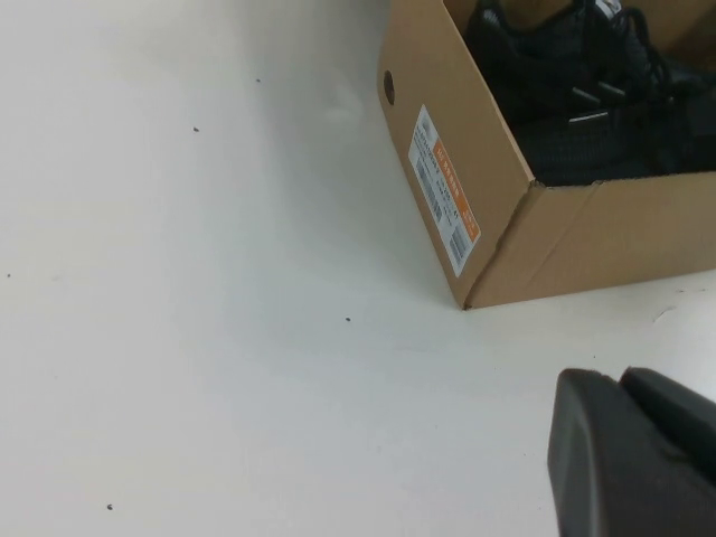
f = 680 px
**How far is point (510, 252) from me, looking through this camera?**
approximately 38.1 cm

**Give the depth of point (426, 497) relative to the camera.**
approximately 37.2 cm

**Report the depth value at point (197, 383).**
approximately 38.7 cm

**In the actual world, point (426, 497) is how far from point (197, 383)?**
approximately 14.3 cm

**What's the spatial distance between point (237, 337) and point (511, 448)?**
approximately 17.3 cm

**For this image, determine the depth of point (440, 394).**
approximately 40.6 cm

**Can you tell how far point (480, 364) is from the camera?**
approximately 42.1 cm

